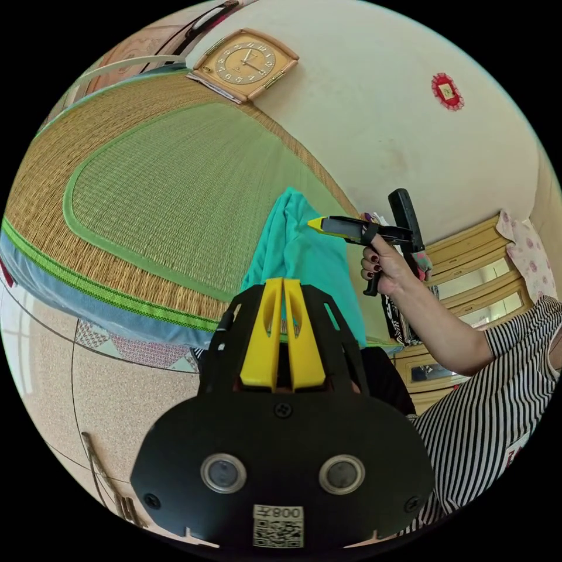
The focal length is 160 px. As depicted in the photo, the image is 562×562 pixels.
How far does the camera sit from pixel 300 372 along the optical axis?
64 millimetres

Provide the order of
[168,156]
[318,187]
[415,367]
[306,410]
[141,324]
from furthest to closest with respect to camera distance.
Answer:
[415,367] > [318,187] > [168,156] > [141,324] > [306,410]

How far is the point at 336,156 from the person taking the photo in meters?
0.844

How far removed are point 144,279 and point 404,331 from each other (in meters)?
1.491

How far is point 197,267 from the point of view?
210 millimetres

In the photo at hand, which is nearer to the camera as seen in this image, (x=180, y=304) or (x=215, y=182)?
(x=180, y=304)

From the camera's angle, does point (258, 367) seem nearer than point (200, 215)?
Yes

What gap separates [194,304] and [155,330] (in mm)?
71

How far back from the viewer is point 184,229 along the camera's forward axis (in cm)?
20.9

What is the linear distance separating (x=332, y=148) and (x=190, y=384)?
4.988ft

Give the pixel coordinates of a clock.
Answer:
[246,58]

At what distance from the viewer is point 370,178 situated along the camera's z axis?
37.16 inches

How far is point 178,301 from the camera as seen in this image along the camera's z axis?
179mm

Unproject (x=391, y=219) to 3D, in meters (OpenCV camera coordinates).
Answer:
(1.018, -0.605, 1.250)

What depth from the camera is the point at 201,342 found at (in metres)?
0.224

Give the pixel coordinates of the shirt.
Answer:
(298, 257)

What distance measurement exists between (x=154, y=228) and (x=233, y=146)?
358 millimetres

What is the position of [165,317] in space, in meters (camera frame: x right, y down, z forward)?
(-0.136, 0.038, 0.161)

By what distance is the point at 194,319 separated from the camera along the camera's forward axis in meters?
0.187
